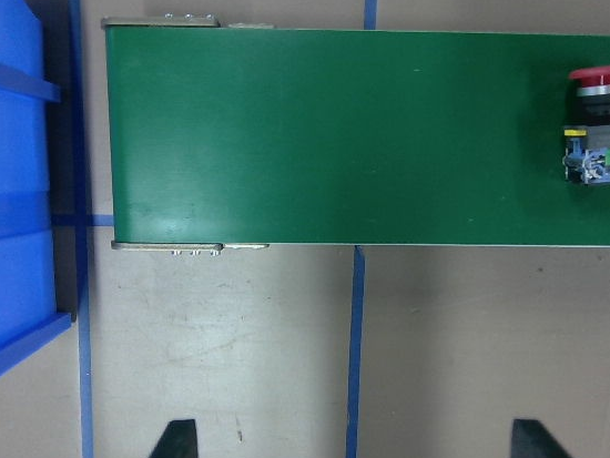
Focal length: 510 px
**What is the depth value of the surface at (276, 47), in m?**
0.364

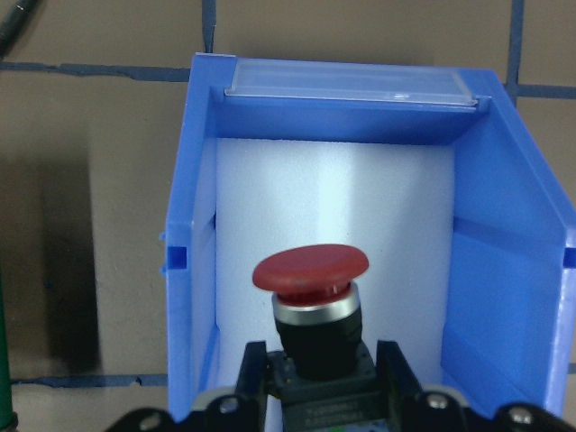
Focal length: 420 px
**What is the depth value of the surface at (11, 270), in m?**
0.316

